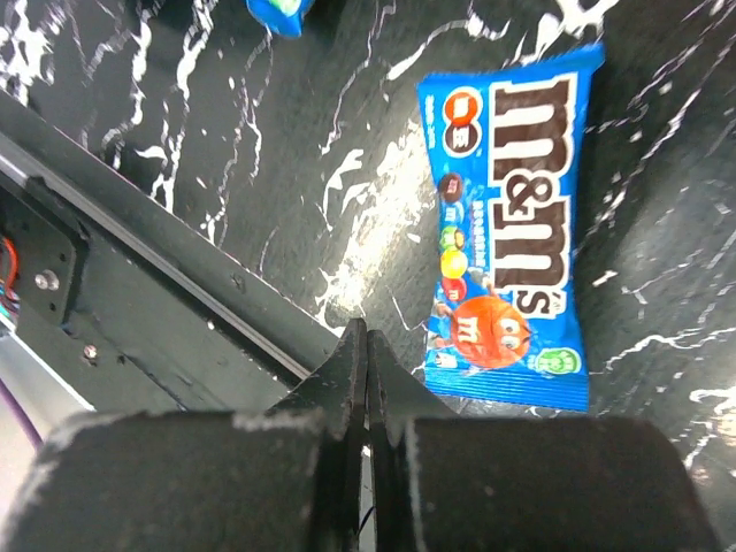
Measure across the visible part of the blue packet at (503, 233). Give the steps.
Physical size ≈ 12.7 cm
Endpoints: (496, 399), (510, 69)
Apparent size = √((510 − 496)² + (399 − 69)²) = 330 px
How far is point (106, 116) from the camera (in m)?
0.26
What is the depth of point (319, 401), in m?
0.09
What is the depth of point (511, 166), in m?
0.16
